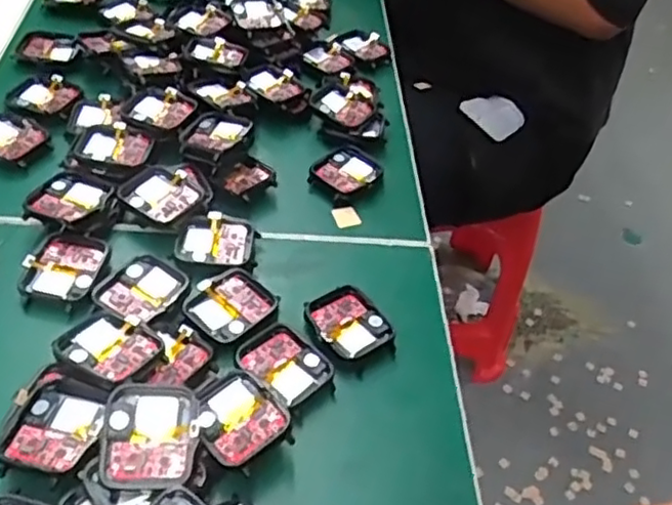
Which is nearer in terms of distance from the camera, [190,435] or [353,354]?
[190,435]

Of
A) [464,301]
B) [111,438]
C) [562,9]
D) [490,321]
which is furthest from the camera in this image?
[464,301]

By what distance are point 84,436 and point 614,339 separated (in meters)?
1.247

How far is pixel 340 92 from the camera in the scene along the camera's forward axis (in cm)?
48.5

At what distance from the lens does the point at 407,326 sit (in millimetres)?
366

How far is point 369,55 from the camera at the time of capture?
0.542 m

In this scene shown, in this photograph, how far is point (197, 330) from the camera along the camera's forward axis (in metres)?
0.340

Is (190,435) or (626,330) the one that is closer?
(190,435)

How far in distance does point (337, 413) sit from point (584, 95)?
1.734 ft

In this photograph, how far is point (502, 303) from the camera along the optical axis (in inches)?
45.62

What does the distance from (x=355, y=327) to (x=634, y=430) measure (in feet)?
3.278

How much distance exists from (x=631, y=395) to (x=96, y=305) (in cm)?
115.1

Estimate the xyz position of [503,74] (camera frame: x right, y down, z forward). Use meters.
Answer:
(0.184, -0.196, 0.733)

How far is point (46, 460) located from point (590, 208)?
1.539m

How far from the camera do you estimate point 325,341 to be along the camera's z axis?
34.5 cm

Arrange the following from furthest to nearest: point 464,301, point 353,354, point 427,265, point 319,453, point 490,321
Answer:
1. point 464,301
2. point 490,321
3. point 427,265
4. point 353,354
5. point 319,453

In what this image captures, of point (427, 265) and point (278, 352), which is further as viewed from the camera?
point (427, 265)

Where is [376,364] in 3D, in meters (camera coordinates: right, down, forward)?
(0.021, 0.058, 0.348)

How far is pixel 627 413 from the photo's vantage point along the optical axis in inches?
47.68

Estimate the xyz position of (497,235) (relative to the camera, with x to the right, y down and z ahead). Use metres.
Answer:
(0.247, -0.027, 1.023)

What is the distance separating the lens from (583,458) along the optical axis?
1.128 m

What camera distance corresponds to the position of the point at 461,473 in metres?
0.323
